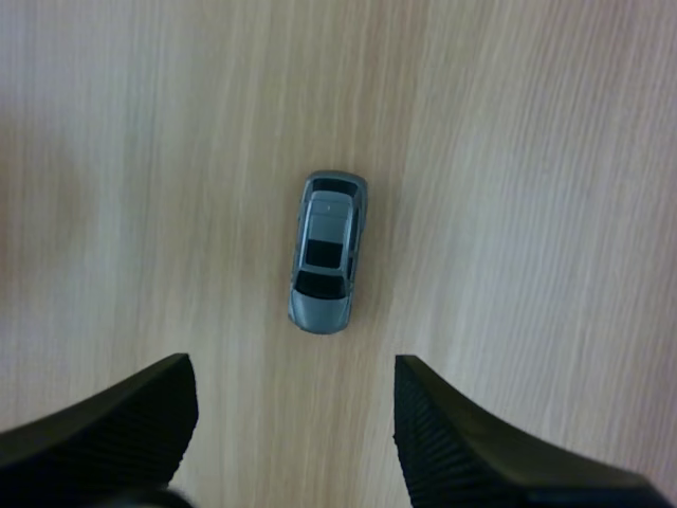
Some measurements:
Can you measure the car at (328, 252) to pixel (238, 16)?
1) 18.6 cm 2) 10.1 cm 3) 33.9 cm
2)
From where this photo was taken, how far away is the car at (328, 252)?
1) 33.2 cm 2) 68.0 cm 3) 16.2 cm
3)
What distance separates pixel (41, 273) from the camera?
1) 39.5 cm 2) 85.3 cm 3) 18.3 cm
3)
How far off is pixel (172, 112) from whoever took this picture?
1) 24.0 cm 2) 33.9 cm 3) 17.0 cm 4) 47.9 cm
3)
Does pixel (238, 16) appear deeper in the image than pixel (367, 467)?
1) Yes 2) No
2)
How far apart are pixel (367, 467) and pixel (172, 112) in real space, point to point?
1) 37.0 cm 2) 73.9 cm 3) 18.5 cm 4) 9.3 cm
3)
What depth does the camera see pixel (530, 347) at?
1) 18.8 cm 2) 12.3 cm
1)
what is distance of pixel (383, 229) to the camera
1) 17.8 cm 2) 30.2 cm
1)
